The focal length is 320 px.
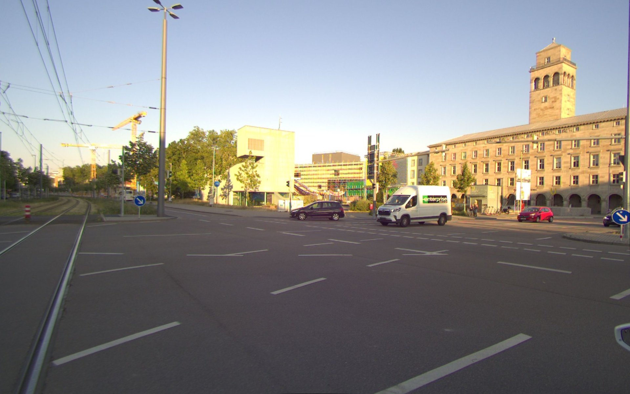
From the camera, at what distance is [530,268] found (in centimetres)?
764

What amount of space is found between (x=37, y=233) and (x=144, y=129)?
1252 cm

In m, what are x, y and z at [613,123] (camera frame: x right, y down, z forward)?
(63.46, -15.68, 69.37)

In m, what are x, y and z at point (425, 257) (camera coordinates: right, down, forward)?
(3.01, 1.54, 9.00)

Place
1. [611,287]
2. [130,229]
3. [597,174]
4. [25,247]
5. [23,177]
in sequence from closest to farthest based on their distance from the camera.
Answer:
1. [611,287]
2. [25,247]
3. [130,229]
4. [23,177]
5. [597,174]

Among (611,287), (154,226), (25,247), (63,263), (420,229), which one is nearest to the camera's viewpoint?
(611,287)

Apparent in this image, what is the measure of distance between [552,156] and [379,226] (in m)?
80.0

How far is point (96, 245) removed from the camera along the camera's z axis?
30.5ft

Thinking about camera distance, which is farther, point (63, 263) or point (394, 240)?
point (394, 240)

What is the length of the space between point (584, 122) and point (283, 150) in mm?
68652

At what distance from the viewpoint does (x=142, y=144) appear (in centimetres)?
2644

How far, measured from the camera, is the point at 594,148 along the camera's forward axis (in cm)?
7189

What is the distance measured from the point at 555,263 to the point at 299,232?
9.33 meters

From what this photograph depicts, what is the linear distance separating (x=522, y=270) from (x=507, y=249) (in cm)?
363

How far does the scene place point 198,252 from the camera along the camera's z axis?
8565mm

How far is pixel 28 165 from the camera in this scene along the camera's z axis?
52.7m

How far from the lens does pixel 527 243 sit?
1255 cm

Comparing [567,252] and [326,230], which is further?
[326,230]

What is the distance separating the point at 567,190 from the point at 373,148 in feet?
229

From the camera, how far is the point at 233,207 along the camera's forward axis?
4062 cm

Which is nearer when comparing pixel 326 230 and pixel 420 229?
pixel 326 230

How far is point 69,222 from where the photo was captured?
51.3 feet

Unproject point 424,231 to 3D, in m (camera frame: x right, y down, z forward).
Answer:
(5.70, 1.64, 17.26)
